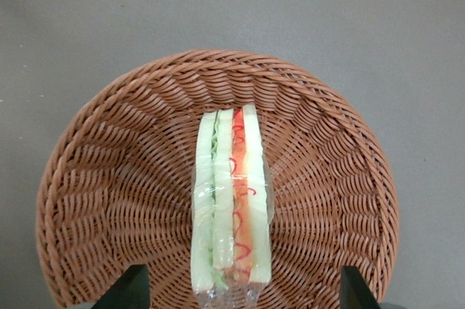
(1) How far are the tips of the gripper jaws from the basket at (101, 179)? Reply in plain English.
Solution: Measured from the fingertips, the basket at (101, 179) is 18.9 centimetres away.
(2) how far sideways is the sandwich at (231, 204) from the tool tip
Reply in plain English.
Solution: The side offset from the fingertips to the sandwich at (231, 204) works out to 1.3 centimetres to the left.
(3) Looking through the wrist camera, do I go up or down to face the sandwich at (231, 204) head-on? Reply in plain English.
Solution: In the camera picture, the jaws need to travel toward the sandwich at (231, 204) by going up.
(4) how far ahead of the gripper tips is the sandwich at (231, 204) along its axis
Reply in plain English.
Solution: Along where the gripper points, the separation between its tips and the sandwich at (231, 204) is 5.2 centimetres.
